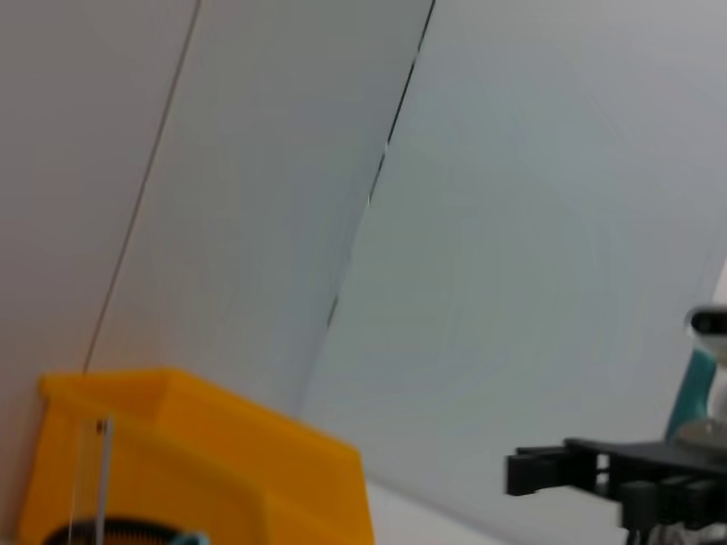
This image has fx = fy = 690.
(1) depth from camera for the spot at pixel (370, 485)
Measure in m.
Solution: 0.818 m.
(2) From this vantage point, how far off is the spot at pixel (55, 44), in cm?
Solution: 39.4 cm.
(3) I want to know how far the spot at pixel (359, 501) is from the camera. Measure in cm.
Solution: 50.8 cm.
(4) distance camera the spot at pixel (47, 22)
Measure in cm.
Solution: 38.5 cm.
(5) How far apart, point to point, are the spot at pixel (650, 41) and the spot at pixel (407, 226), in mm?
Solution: 332 mm.
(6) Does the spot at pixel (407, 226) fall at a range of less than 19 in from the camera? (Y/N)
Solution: N.
